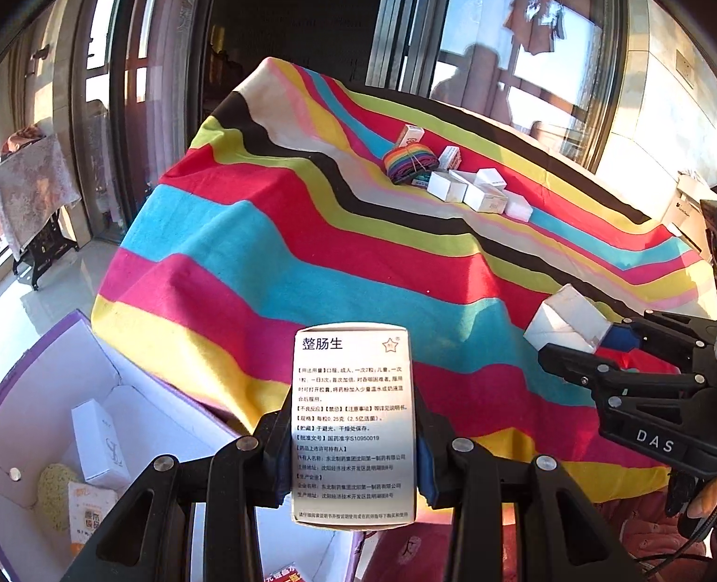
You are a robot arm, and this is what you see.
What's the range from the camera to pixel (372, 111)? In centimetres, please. Approx. 49.2 cm.
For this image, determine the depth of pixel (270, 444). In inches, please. Approx. 2.9 in.
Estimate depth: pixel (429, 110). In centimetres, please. Approx. 48.6 cm.
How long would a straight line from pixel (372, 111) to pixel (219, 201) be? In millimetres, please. Approx. 433 mm.
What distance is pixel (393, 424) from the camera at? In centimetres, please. Approx. 8.3 cm.
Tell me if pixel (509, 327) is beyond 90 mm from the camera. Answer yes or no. Yes.
